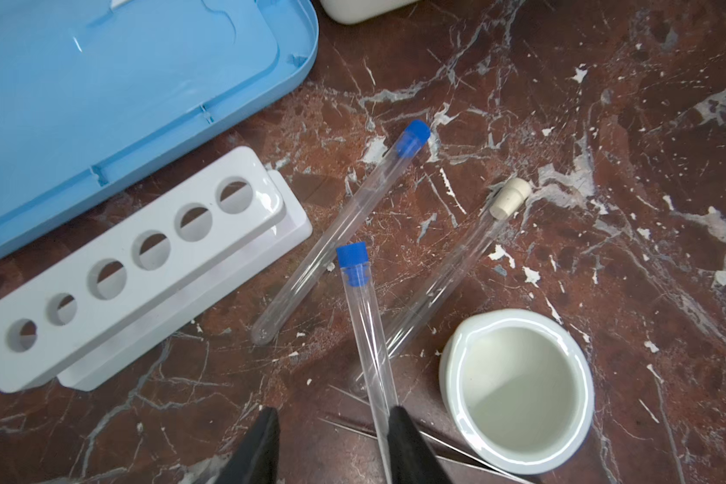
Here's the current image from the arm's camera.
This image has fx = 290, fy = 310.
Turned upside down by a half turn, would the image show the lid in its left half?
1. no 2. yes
1
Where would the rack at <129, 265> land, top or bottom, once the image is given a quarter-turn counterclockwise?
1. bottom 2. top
1
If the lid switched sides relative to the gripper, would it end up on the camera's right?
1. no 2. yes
2
